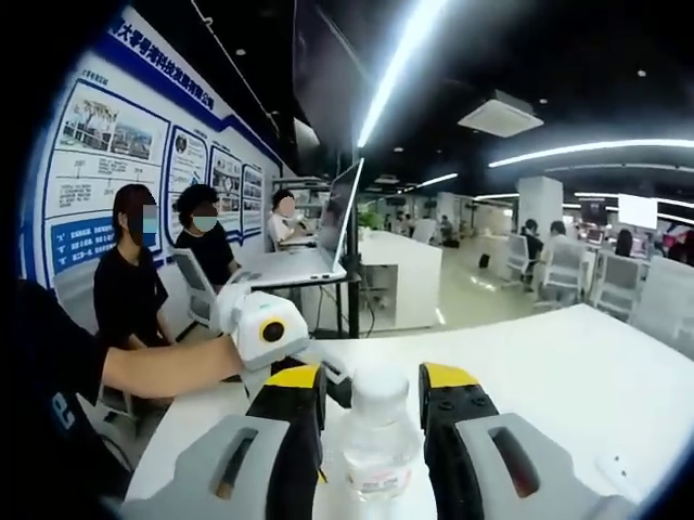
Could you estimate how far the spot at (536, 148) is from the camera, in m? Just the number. 3.059
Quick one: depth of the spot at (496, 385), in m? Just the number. 0.315
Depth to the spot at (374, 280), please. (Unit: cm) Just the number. 215.3
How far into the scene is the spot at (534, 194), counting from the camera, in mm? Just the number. 4065
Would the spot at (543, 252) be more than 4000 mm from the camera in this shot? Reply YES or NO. NO
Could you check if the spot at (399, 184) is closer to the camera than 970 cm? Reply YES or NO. YES
